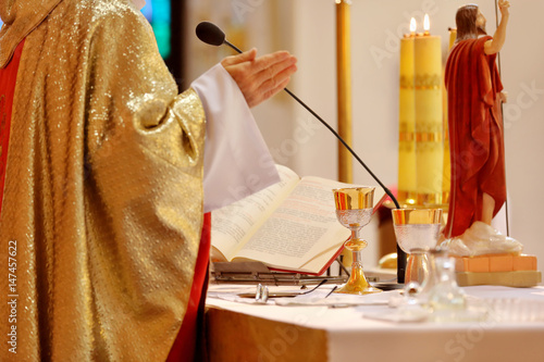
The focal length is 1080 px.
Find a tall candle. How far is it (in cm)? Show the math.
Location: (429, 120)
Opposite edges: (427, 17), (429, 204)
Apparent span = √((429 − 427)² + (204 − 17)²) = 187 px
Real span ≈ 39.6 cm
Distance = focal length × real span / apparent span = 1080 × 39.6 / 187 = 228.7 cm
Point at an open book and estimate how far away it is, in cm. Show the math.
Location: (285, 226)
Opposite edges: (211, 239), (383, 200)
Apparent span = √((383 − 211)² + (239 − 200)²) = 176 px
Real span ≈ 33.7 cm
Distance = focal length × real span / apparent span = 1080 × 33.7 / 176 = 206.8 cm
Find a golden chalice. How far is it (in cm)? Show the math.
Location: (355, 222)
Opposite edges: (354, 188), (358, 294)
Apparent span = √((358 − 354)² + (294 − 188)²) = 106 px
Real span ≈ 17.1 cm
Distance = focal length × real span / apparent span = 1080 × 17.1 / 106 = 174.2 cm
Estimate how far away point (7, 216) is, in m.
1.588
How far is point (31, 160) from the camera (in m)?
1.584
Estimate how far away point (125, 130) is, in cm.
156.4
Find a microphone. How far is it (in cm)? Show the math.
Location: (220, 39)
Opposite edges: (209, 22), (405, 267)
Apparent span = √((405 − 209)² + (267 − 22)²) = 314 px
Real span ≈ 52.4 cm
Distance = focal length × real span / apparent span = 1080 × 52.4 / 314 = 180.2 cm
